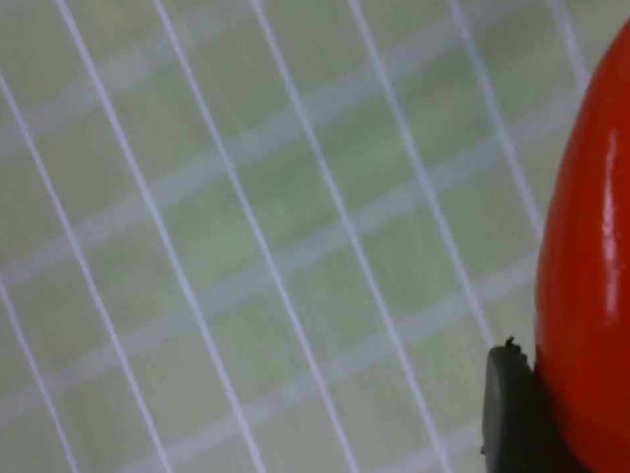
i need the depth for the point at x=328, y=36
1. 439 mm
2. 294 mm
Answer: 2
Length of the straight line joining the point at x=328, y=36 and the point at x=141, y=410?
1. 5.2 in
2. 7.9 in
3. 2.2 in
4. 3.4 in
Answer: 2
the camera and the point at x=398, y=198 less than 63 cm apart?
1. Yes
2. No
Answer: 1
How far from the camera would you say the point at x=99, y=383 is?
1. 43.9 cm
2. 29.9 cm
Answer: 2
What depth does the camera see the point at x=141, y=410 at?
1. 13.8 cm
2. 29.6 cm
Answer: 2
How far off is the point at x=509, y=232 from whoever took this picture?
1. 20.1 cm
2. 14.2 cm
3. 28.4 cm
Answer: 3
